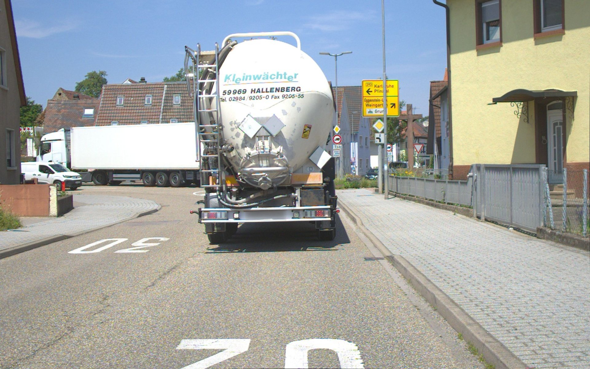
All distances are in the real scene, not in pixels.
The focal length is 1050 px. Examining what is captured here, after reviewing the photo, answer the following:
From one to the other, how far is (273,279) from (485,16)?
68.2ft

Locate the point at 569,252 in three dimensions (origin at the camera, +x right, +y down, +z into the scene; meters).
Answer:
(4.05, 1.04, 15.46)

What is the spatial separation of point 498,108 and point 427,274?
65.0ft

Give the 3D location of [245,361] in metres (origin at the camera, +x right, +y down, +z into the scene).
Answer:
(-0.37, 1.39, 8.11)

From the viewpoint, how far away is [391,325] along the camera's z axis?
10.1m

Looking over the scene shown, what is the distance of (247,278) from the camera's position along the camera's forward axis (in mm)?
14424

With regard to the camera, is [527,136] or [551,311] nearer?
[551,311]

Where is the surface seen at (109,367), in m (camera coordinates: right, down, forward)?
(-1.39, 1.41, 7.98)

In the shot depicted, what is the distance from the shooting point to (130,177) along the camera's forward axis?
69.8m

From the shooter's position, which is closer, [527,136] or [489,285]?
[489,285]

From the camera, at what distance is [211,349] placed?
347 inches

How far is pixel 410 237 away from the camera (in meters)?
20.7

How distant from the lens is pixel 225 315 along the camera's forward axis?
10.8 meters

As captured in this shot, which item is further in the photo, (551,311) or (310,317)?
(310,317)

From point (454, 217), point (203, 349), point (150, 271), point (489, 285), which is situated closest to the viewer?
point (203, 349)

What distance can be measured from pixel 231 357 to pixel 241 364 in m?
0.30

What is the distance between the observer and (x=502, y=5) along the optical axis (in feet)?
106

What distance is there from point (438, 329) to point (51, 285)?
6093 millimetres

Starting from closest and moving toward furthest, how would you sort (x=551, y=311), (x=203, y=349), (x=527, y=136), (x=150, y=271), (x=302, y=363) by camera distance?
(x=302, y=363) < (x=203, y=349) < (x=551, y=311) < (x=150, y=271) < (x=527, y=136)

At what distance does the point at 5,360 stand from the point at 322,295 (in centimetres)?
476

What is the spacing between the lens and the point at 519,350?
25.7 feet

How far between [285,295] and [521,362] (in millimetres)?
5156

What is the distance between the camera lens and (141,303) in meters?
11.8
